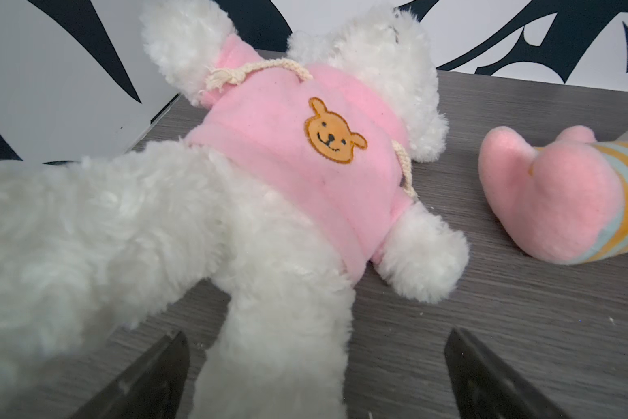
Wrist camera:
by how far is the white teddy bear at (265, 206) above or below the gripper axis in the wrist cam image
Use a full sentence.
In the wrist camera image, the vertical offset of the white teddy bear at (265, 206) from the gripper's pointing line is 33 millimeters up.

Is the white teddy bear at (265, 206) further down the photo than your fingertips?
No.

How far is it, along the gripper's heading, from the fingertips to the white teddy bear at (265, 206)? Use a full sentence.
The fingertips would draw even with the white teddy bear at (265, 206) after a forward move of 35 millimeters.

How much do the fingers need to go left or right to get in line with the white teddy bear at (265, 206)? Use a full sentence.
The lateral move that lines the hand up with the white teddy bear at (265, 206) is 19 millimeters to the left.

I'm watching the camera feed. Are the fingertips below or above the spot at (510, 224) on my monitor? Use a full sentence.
In the photo, the fingertips are below the spot at (510, 224).

